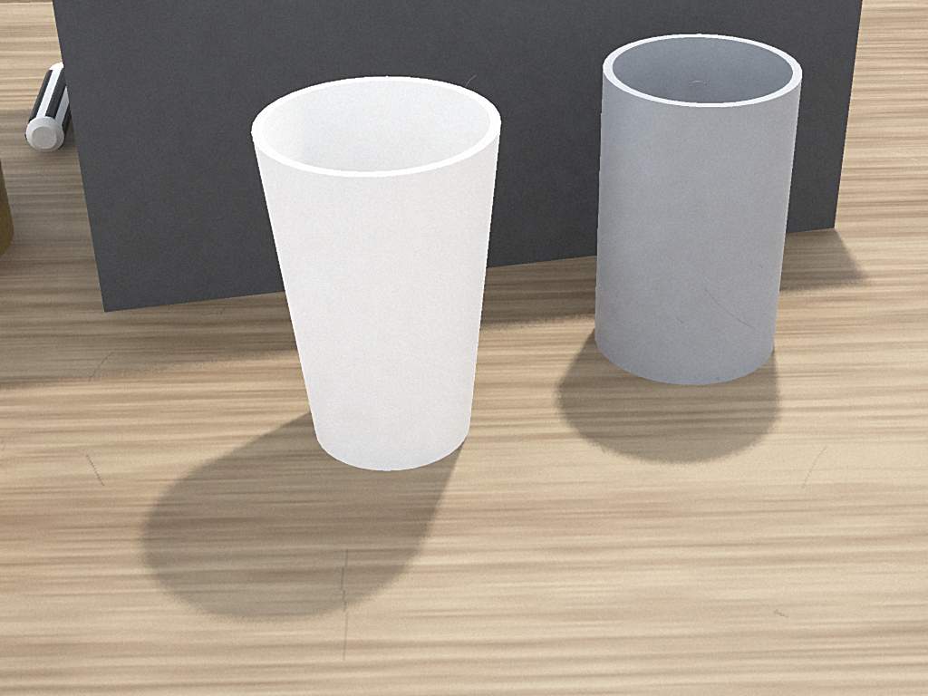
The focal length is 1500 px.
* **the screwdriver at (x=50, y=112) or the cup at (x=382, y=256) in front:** cup
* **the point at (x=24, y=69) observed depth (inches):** 31.6
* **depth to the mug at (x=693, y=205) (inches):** 19.4
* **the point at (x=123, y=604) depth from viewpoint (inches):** 17.2
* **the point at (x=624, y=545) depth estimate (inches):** 18.0
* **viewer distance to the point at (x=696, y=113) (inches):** 18.8
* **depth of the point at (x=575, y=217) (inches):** 23.7
